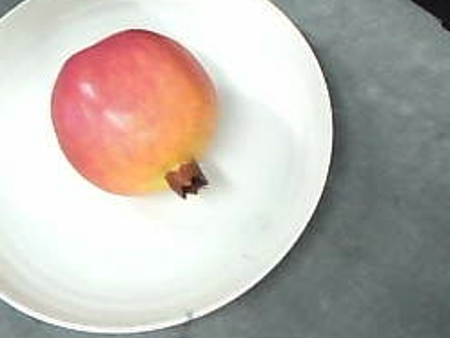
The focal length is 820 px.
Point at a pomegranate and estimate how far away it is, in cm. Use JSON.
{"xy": [135, 99], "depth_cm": 36.7}
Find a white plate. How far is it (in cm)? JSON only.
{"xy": [86, 258], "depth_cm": 40.4}
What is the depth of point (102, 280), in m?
0.396
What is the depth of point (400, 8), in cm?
44.1
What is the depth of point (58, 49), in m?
0.450
